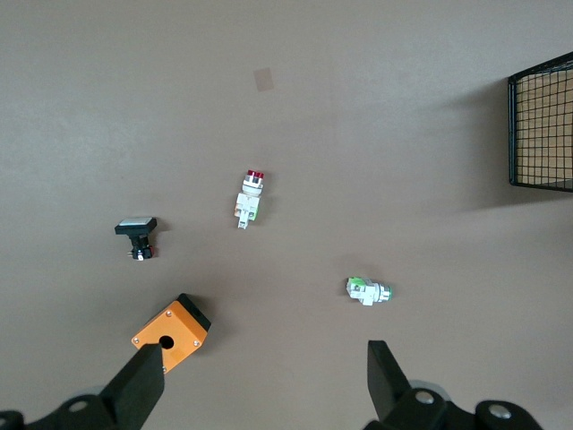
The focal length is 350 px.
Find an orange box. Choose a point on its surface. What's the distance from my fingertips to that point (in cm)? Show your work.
Where the fingertips would meet: pixel (267, 350), depth ≈ 16.4 cm
Orange box: pixel (180, 327), depth ≈ 48.7 cm
Forward = object depth - fingertip depth = 48.7 - 16.4 = 32.3 cm
Right of the fingertips ≈ -14.3 cm
Down from the fingertips ≈ 9.0 cm
Total distance = √(forward² + right² + down²) = √(32.3² + (-14.3)² + 9.0²) = 36.5 cm
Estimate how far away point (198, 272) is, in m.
0.54
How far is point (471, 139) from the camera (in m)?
0.51
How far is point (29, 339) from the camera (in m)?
0.56
